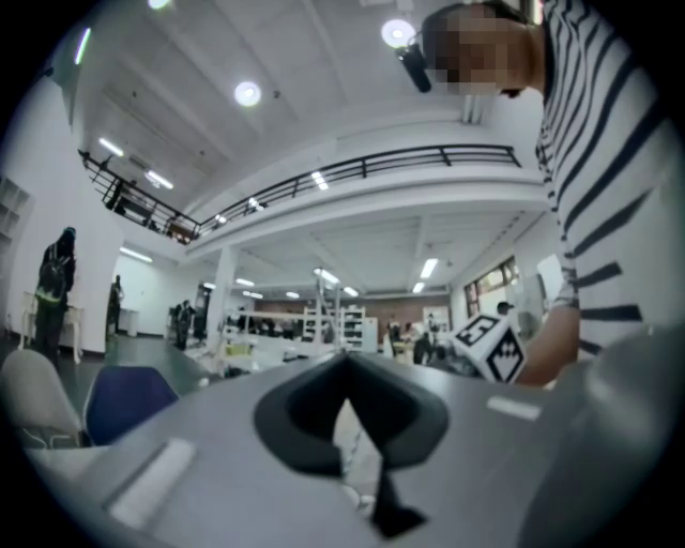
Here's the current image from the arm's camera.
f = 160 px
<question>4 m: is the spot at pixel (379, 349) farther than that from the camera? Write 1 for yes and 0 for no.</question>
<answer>1</answer>
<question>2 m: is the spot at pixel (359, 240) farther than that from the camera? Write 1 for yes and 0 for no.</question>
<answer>1</answer>
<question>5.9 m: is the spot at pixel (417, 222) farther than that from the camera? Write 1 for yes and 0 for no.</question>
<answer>0</answer>
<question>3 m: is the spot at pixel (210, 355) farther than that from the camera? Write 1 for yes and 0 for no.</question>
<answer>0</answer>
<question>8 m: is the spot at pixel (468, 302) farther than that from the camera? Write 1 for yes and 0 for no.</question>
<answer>0</answer>
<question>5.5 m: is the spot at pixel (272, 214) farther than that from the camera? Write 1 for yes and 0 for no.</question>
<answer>0</answer>
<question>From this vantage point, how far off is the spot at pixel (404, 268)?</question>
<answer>It's roughly 4.29 m from the lens.</answer>
